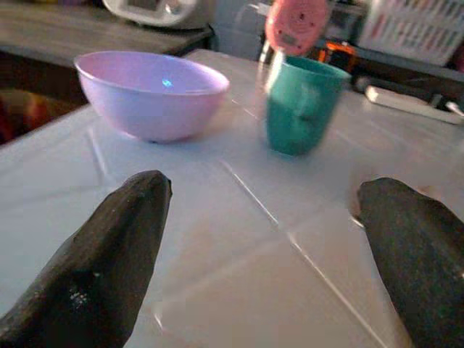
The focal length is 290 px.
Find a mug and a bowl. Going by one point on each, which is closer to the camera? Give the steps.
Mug: pixel (305, 90), depth ≈ 26.0 cm
Bowl: pixel (162, 98), depth ≈ 22.6 cm
Compare the depths: 22.6 < 26.0
Closer to the camera: bowl
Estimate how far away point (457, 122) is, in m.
0.576
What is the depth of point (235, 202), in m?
0.221
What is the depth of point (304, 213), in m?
0.225
